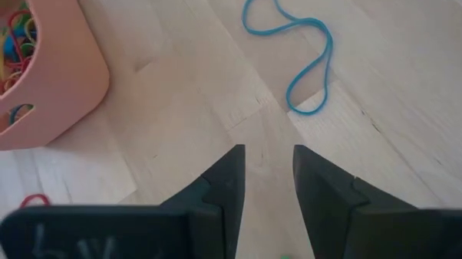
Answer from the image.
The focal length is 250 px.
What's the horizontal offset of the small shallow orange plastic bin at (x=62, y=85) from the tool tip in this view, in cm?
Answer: 15.1 centimeters to the left
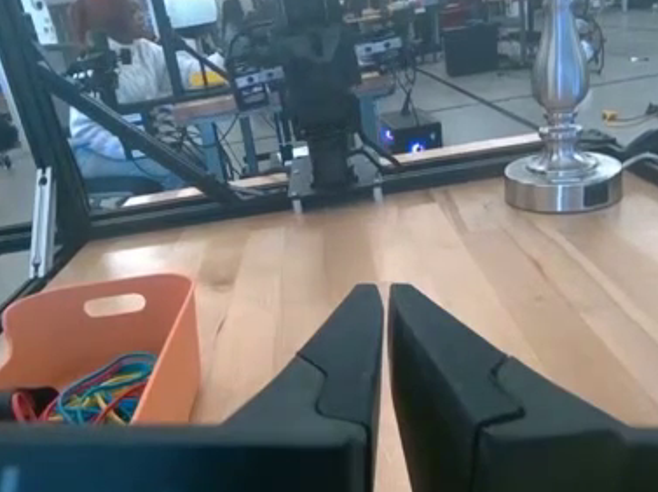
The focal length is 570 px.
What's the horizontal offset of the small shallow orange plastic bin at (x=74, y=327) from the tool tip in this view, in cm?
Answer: 19.3 centimeters to the left
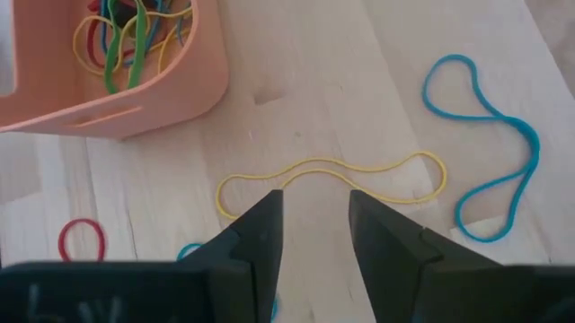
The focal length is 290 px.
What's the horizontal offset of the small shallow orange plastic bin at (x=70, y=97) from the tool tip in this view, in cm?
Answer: 17.1 centimeters to the left
